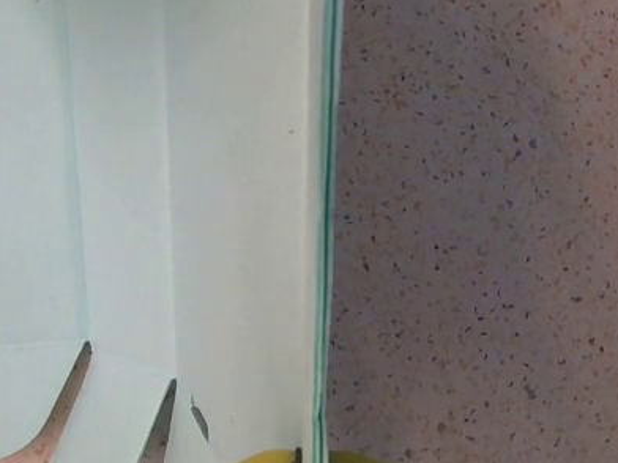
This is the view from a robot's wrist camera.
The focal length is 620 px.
Query: Is pixel (19, 344) at less than 30 centimeters from the camera? True or false?
Result: True
Query: Tell which is farther away: pixel (87, 435) or pixel (555, 21).
Result: pixel (555, 21)
Query: From the camera's point of view, which is nearer: pixel (591, 424) or pixel (95, 438)?
Result: pixel (95, 438)
Query: How far off is pixel (442, 18) from whoever took this picture in cm? Just the number.
Result: 26.8
Query: How far off is pixel (494, 307) from whoever took this picture in cm? Just the number.
Result: 26.3
